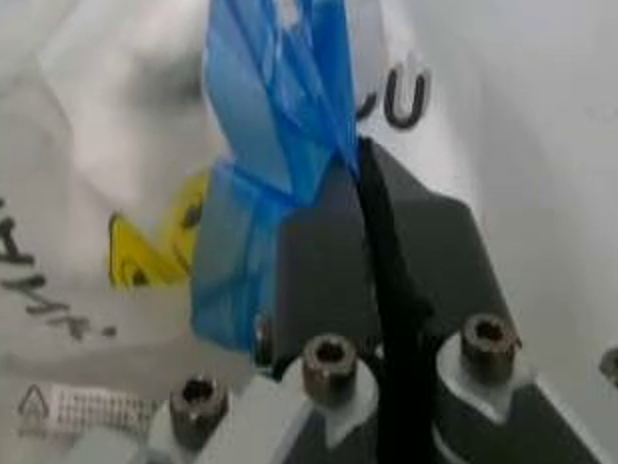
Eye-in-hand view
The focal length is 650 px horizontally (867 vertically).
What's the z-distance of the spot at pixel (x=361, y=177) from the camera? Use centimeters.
12.7 centimeters.
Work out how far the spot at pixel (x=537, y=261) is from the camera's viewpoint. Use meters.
0.475 meters.
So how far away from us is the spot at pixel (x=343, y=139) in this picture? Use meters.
0.129 meters.
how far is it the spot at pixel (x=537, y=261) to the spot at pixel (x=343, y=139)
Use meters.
0.381 meters.
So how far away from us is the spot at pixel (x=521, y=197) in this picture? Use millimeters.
476 millimeters.
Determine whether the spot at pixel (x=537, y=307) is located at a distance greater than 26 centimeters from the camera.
Yes.
